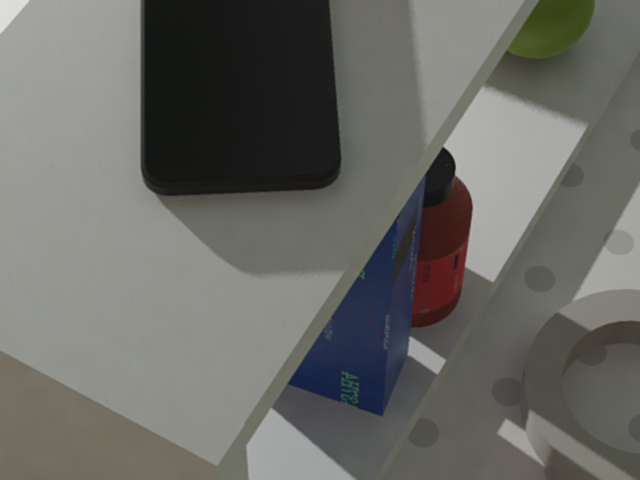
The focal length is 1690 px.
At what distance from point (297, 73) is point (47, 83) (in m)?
0.097

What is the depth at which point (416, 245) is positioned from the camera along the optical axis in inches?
30.64

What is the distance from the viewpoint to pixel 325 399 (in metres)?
0.858

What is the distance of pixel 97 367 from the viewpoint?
0.586 metres

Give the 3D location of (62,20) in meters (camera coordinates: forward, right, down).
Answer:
(0.671, -0.102, -0.087)

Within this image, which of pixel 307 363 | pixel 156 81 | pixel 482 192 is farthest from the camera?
pixel 482 192

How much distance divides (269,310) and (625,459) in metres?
0.301

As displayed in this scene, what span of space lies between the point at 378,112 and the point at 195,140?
0.236 ft

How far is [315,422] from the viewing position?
85.1 centimetres

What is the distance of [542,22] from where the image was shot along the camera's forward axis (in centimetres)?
93.4

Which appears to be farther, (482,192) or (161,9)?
(482,192)

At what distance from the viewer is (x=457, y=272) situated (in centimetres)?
85.3

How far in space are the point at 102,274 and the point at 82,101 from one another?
79mm

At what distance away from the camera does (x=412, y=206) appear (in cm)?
72.9

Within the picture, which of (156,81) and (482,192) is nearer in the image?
(156,81)

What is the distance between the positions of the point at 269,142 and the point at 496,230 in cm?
30.9

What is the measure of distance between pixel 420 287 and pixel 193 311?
0.266m

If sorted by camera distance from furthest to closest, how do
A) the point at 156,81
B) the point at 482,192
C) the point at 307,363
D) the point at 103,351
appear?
the point at 482,192
the point at 307,363
the point at 156,81
the point at 103,351

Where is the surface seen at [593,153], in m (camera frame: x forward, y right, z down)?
(0.964, 0.156, -0.049)

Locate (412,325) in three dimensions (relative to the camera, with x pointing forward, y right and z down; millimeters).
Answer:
(879, 48, 44)

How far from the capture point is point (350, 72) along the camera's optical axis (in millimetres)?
657

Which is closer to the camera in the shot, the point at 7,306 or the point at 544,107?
the point at 7,306

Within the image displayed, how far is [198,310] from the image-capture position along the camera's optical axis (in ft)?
1.966
